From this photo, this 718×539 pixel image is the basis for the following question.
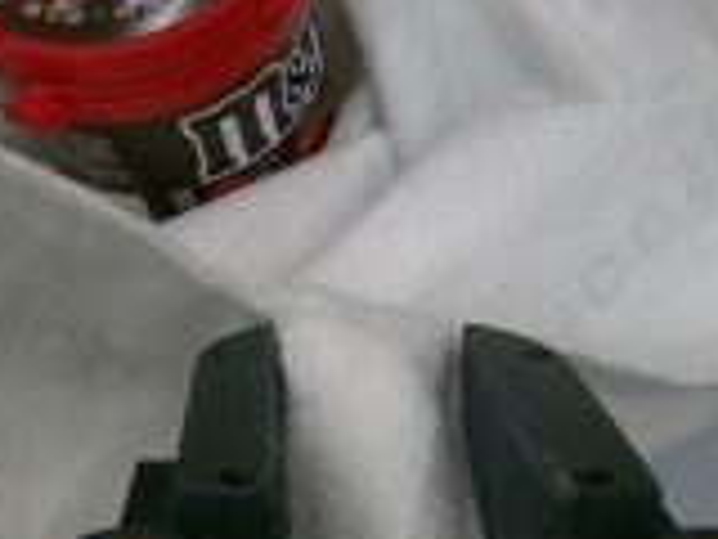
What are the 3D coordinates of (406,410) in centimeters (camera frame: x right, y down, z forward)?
(0.5, 1.5, 10.0)

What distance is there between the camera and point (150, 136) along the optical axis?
17.7 cm

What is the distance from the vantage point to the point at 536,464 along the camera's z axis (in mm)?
80

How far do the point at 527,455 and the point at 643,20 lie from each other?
142 millimetres

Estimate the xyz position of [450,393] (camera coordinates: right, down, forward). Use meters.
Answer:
(0.010, 0.014, 0.108)

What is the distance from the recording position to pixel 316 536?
0.095 metres

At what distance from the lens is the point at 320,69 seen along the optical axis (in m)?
0.202

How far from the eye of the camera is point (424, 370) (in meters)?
0.108

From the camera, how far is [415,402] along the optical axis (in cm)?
10.1

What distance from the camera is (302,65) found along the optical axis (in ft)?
0.629

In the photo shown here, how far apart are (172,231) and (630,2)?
10.1cm

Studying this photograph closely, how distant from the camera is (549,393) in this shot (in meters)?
0.092

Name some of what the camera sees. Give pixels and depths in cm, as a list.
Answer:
- red lid (141, 2): 16.4 cm
